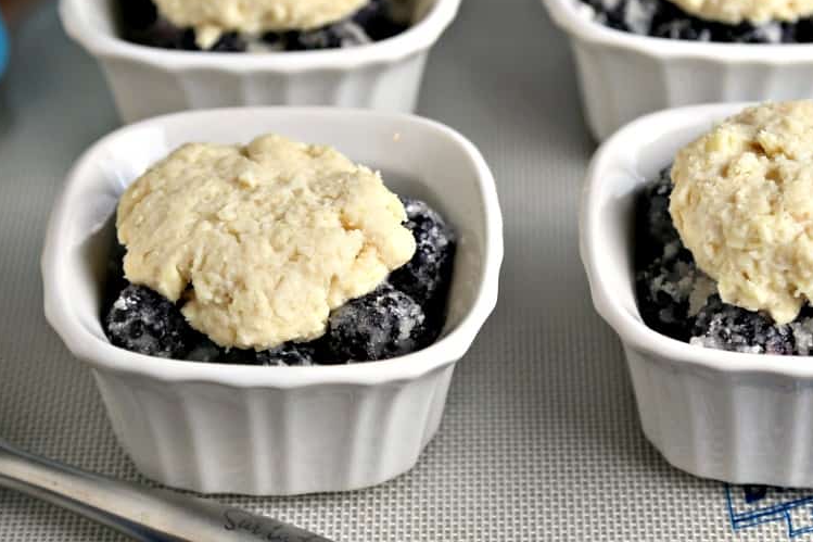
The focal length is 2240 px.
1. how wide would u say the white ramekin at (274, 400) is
approximately 9.2 centimeters
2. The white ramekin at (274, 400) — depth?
approximately 46.7 centimeters
